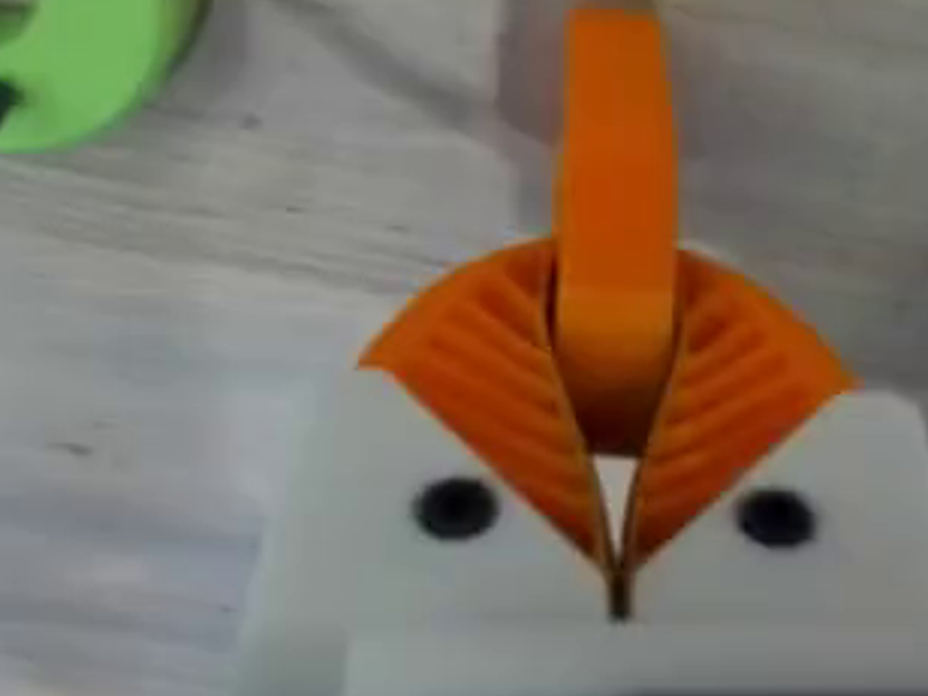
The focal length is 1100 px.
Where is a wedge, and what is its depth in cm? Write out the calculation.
Location: (616, 191)
Endpoints: (555, 215), (679, 215)
Size in the image = 679 - 555 = 124 px
Actual size ~ 2.1 cm
Depth = focal length * actual size / size in the image = 1100 * 2.1 / 124 = 18.6 cm
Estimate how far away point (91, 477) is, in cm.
32.0
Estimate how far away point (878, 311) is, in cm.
27.9
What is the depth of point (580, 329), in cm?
18.2
